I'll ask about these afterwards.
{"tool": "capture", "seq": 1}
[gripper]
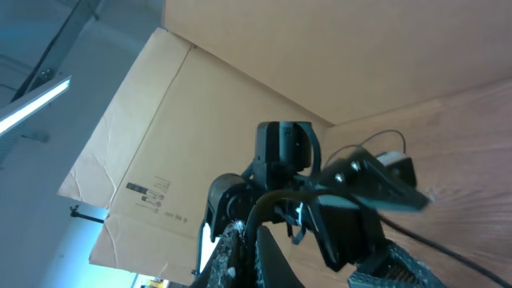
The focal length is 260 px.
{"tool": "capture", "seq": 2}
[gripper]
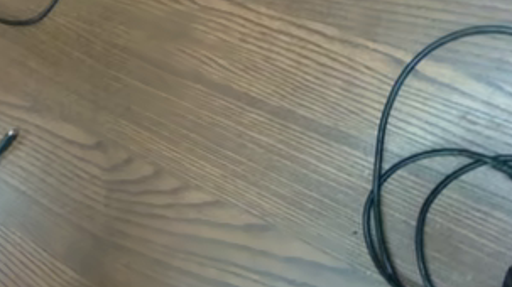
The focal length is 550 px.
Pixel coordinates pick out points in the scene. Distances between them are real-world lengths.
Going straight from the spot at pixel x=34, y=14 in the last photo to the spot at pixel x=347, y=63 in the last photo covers 33.1 centimetres.
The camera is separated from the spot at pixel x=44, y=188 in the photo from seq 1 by 287.2 centimetres.
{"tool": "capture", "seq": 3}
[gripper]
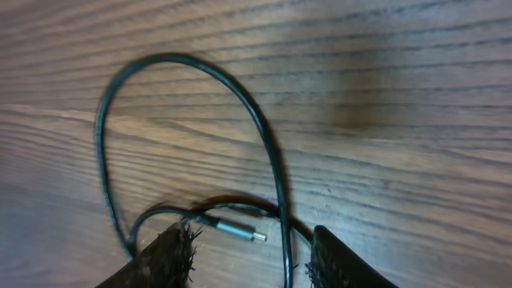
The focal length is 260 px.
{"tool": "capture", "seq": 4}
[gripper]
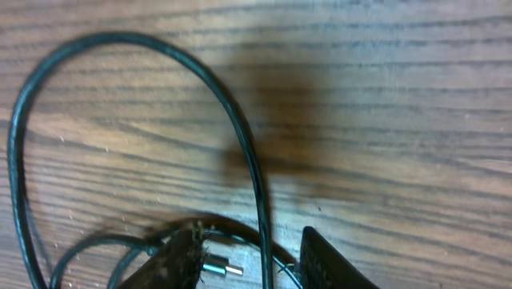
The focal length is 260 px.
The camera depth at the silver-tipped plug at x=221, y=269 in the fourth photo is 12.7 centimetres.
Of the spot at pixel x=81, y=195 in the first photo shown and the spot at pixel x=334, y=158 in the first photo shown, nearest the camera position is the spot at pixel x=81, y=195 in the first photo shown.
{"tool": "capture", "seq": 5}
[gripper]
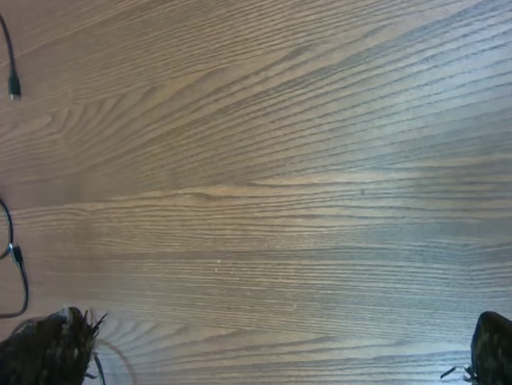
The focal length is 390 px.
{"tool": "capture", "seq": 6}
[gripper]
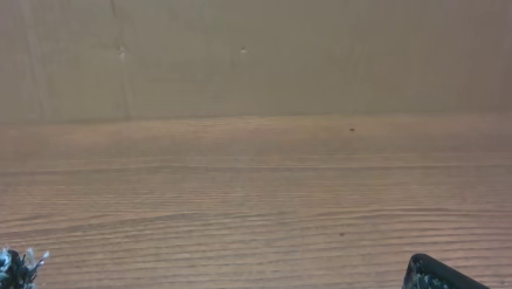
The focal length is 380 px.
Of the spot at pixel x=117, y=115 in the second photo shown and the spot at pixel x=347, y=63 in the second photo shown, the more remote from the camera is the spot at pixel x=117, y=115 in the second photo shown.
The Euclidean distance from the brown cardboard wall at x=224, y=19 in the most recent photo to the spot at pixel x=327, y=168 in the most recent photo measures 26.7 centimetres.
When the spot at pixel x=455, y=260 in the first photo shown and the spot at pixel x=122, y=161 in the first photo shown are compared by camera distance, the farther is the spot at pixel x=122, y=161 in the first photo shown.
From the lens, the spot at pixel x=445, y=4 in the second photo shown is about 39.9 centimetres away.
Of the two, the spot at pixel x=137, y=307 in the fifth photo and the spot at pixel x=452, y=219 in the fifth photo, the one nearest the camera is the spot at pixel x=452, y=219 in the fifth photo.
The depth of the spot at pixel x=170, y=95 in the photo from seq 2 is 48.3 centimetres.
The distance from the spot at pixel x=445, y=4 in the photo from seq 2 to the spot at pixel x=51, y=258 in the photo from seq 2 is 41.4 centimetres.
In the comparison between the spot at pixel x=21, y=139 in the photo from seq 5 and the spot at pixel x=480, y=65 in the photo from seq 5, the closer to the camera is the spot at pixel x=480, y=65 in the photo from seq 5.
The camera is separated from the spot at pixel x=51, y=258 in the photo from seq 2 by 52.5 centimetres.
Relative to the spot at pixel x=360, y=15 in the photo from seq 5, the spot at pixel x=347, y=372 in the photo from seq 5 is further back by 5.5 centimetres.
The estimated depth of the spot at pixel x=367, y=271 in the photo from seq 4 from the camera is 11.7 centimetres.
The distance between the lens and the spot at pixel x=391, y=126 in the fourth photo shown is 10.2 centimetres.
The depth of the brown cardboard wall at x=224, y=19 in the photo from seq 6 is 56.4 centimetres.
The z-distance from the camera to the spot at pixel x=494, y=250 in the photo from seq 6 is 36.4 centimetres.
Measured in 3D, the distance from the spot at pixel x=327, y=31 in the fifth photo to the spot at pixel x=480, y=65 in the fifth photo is 13.2 centimetres.
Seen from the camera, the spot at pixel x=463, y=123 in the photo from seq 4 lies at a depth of 9.8 centimetres.
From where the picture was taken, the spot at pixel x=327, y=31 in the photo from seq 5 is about 34.2 centimetres away.
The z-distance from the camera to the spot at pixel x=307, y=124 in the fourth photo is 10.6 centimetres.
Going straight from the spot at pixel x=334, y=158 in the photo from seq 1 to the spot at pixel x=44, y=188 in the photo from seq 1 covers 327.6 centimetres.
